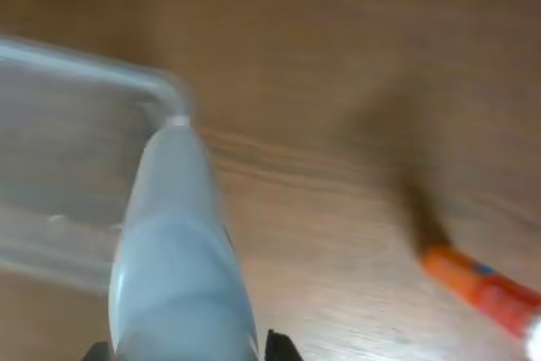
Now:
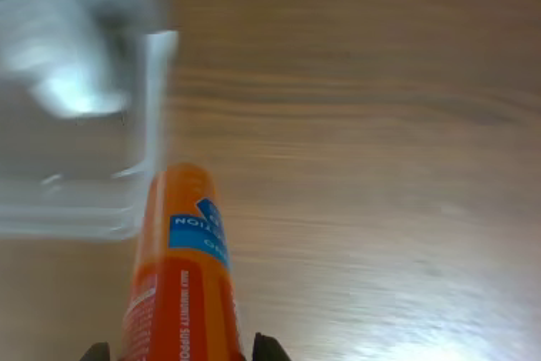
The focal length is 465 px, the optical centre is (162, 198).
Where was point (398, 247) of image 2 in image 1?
[376, 314]
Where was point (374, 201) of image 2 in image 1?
[361, 270]
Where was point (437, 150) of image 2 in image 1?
[421, 234]
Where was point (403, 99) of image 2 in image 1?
[398, 185]
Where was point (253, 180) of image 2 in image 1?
[257, 236]
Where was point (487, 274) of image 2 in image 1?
[449, 348]
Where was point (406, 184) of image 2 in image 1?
[390, 260]
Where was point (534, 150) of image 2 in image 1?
[503, 247]
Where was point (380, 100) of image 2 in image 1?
[378, 183]
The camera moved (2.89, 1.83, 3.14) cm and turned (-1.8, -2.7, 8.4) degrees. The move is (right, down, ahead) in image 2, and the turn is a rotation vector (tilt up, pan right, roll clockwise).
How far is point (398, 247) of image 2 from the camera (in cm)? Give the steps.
Same point in image 1: (376, 314)
Lens distortion: small
Without the rotation = (376, 314) rotated by (1.8, 2.7, -8.4) degrees = (416, 267)
Parallax in y = 267 − 247 = 20 px
Pixels from centre = 267 − 198 = 69 px
Depth = (focal length × move down − pixels from centre × move ahead) / parallax = (465 × 1.83 − 69 × 3.14) / 20 = (850.95 − 216.66) / 20 = 634.29 / 20 = 31.7 cm
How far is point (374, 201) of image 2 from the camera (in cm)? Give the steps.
Same point in image 1: (361, 270)
Lens distortion: small
Without the rotation = (361, 270) rotated by (1.8, 2.7, -8.4) degrees = (394, 225)
Parallax in y = 225 − 201 = 24 px
Pixels from centre = 225 − 198 = 27 px
Depth = (focal length × move down − pixels from centre × move ahead) / parallax = (465 × 1.83 − 27 × 3.14) / 24 = (850.95 − 84.78) / 24 = 766.17 / 24 = 31.9 cm
